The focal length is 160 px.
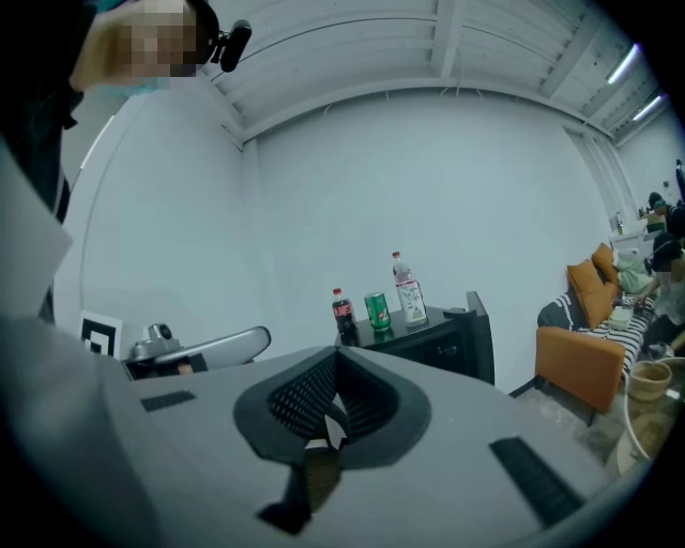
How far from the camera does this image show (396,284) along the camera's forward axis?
440mm

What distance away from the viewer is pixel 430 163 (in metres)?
0.937

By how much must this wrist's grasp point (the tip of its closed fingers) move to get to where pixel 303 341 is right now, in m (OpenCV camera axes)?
(-0.234, 0.419, 0.877)

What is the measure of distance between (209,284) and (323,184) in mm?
945

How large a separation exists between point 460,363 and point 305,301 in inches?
33.96

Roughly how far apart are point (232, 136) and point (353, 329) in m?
1.786

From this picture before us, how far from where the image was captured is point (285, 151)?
115.9cm

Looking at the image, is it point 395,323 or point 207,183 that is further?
point 207,183

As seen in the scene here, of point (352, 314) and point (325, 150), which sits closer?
point (352, 314)

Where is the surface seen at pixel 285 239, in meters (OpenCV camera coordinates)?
(-0.380, -0.207, 1.068)

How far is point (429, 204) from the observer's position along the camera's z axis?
3.029ft

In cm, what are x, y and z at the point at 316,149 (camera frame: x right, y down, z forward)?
(-19.3, -95.5, 110.8)

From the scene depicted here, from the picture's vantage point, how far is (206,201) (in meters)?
0.744

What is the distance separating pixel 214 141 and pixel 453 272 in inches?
74.54

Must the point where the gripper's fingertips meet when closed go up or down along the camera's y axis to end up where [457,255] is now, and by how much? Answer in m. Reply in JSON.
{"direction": "up", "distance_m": 0.139}

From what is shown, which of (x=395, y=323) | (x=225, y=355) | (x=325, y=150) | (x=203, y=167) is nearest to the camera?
(x=225, y=355)

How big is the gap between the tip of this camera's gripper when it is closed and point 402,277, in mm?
375

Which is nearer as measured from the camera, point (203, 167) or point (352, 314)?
point (352, 314)

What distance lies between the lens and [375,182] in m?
1.001

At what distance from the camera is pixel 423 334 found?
1.188 ft

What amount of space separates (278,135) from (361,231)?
1.249 meters

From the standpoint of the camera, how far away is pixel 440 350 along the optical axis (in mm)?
403

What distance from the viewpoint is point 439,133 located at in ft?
3.062

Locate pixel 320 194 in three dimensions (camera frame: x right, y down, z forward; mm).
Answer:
(-139, -522, 1061)

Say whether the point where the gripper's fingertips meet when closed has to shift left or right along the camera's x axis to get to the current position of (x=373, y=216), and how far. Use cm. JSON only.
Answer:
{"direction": "right", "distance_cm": 21.2}

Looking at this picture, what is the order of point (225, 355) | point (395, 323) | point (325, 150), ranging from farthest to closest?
point (325, 150)
point (395, 323)
point (225, 355)

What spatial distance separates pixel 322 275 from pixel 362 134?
1138 mm
